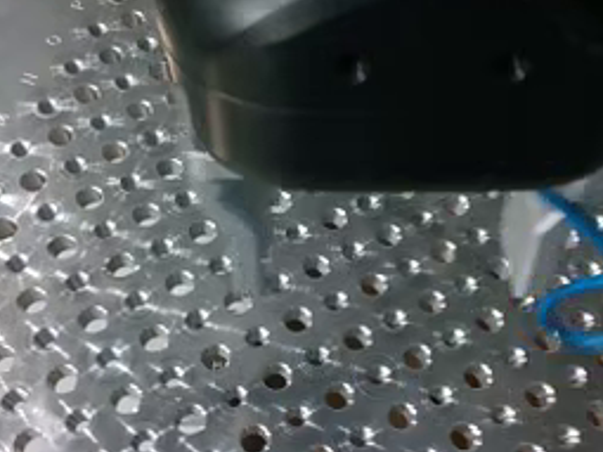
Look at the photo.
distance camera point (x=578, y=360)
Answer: Its depth is about 23.2cm.
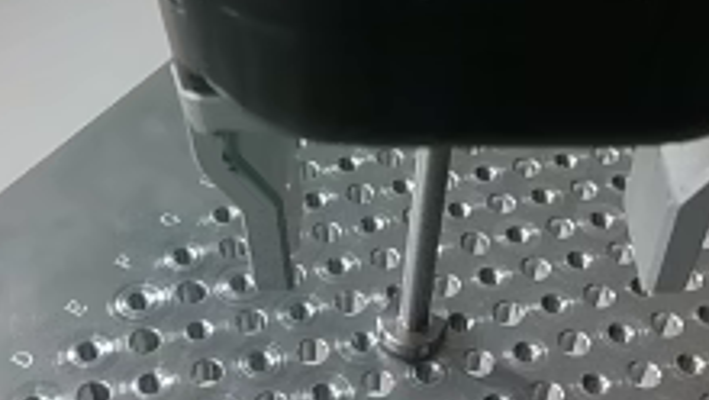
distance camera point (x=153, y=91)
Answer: Its depth is about 34.2cm.
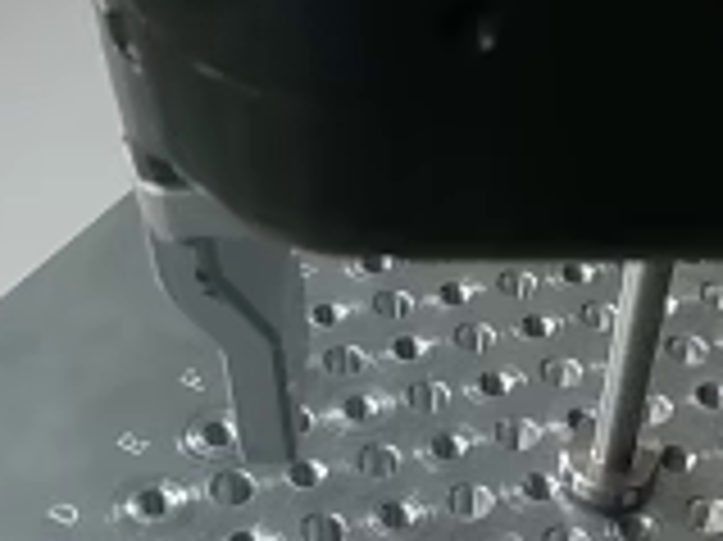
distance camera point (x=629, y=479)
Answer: Its depth is about 25.8cm.
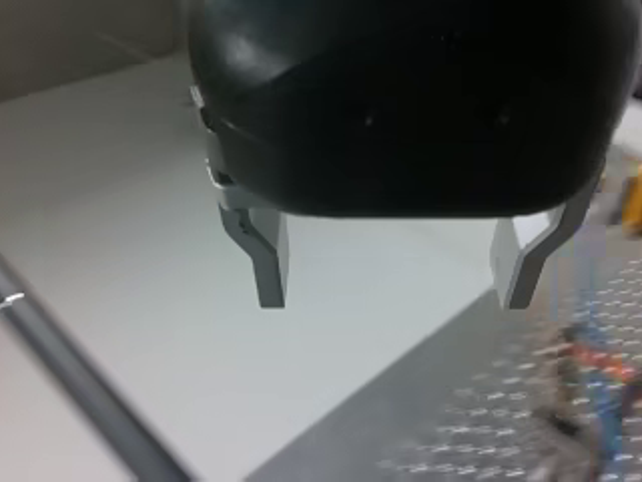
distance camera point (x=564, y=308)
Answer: Its depth is about 47.4cm.
